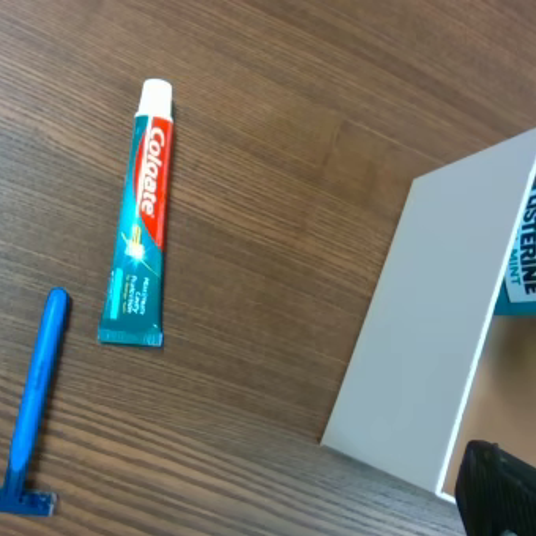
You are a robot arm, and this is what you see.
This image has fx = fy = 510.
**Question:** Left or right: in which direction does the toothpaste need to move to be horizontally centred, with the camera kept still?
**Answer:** Right

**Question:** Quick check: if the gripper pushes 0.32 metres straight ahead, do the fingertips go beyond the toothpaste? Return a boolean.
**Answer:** True

